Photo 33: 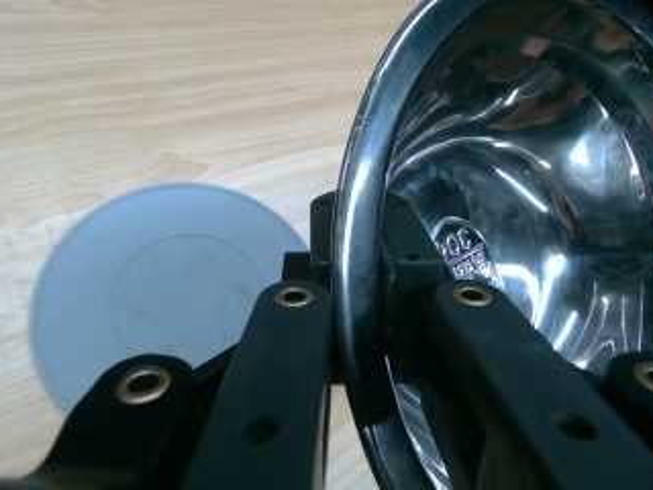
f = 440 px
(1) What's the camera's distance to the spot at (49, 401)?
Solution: 0.220 m
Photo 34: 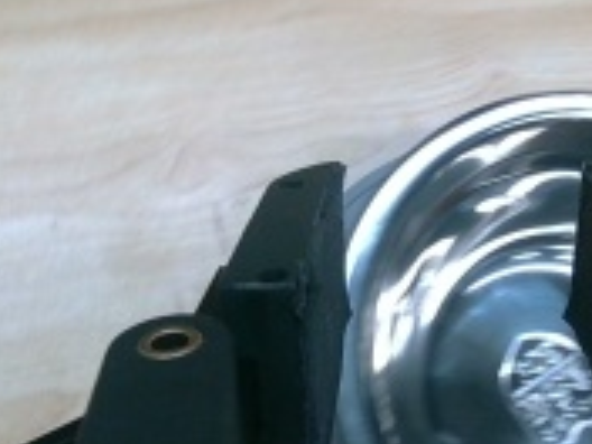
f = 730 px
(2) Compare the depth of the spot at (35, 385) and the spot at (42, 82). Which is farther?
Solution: the spot at (42, 82)
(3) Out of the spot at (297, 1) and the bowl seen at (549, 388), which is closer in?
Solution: the bowl seen at (549, 388)
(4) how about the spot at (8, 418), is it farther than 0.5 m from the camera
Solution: nope
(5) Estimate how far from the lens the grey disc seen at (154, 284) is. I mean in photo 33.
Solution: 0.254 m
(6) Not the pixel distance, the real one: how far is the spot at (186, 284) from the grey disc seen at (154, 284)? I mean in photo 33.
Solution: 0.018 m
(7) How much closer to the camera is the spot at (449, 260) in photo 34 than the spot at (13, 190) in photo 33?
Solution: 0.069 m
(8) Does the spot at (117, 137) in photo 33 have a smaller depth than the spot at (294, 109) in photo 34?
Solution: nope
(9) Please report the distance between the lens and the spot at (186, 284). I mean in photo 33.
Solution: 0.259 m
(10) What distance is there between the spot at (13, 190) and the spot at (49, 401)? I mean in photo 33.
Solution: 0.126 m
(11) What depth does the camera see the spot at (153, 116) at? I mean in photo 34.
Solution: 0.230 m
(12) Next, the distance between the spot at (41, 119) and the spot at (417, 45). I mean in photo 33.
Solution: 0.286 m
